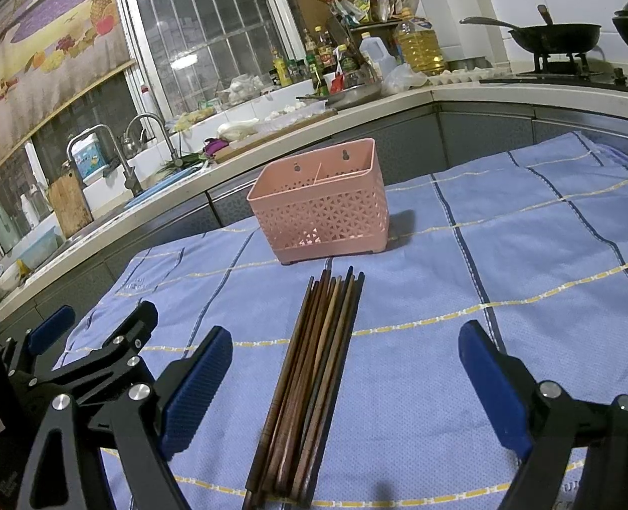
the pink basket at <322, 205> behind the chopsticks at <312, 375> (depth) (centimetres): 10.4
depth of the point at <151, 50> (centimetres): 110.2
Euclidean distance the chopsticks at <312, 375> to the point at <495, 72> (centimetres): 103.5
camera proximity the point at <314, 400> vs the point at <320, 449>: point at <320, 449>
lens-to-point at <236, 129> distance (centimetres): 110.4
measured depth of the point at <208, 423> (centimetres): 24.3
